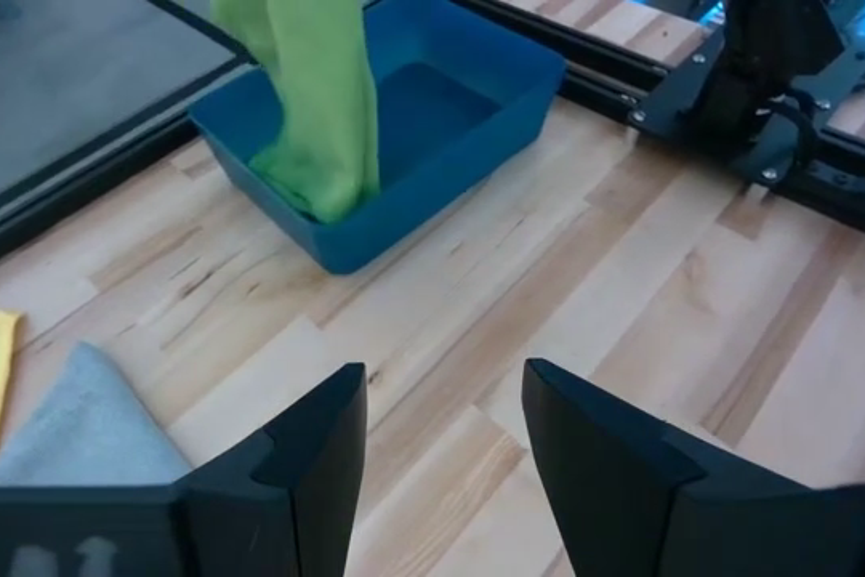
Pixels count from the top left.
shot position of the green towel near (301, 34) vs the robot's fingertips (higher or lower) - higher
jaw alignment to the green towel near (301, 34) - left by 0.068 m, up by 0.097 m
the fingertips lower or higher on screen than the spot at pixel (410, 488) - higher
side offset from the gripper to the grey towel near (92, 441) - left by 0.192 m
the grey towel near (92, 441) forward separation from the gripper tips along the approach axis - 0.162 m
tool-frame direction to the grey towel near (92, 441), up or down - down
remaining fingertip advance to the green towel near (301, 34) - 0.254 m
